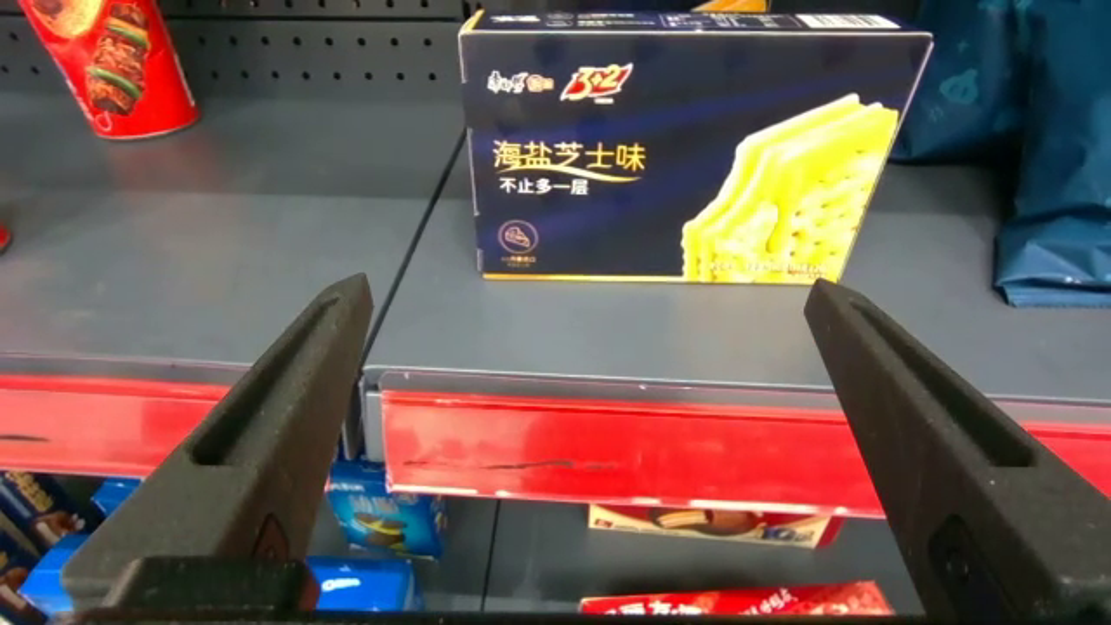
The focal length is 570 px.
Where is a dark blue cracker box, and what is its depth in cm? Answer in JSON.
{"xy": [391, 521], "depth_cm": 54.5}
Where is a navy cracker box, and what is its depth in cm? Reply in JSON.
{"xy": [681, 132], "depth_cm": 21.8}
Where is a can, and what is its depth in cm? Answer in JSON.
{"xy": [106, 35], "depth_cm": 34.6}
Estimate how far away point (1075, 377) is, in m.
0.214
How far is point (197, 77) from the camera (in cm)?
45.4
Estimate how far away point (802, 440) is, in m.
0.208
